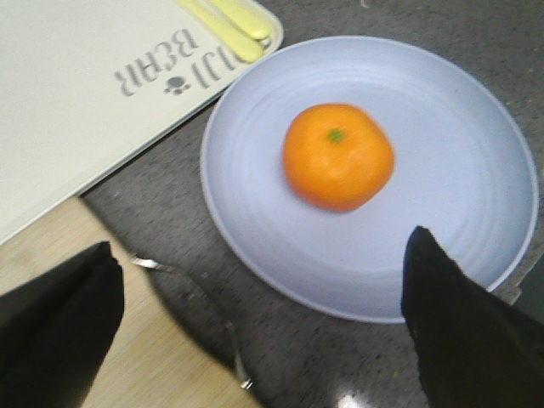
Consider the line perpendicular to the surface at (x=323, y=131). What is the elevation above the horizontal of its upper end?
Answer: 79°
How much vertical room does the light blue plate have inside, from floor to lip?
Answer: 29 mm
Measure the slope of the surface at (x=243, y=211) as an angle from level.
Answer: 44°
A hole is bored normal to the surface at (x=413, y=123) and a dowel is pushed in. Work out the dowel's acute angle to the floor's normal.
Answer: 10°
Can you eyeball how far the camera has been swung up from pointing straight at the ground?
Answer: 24°
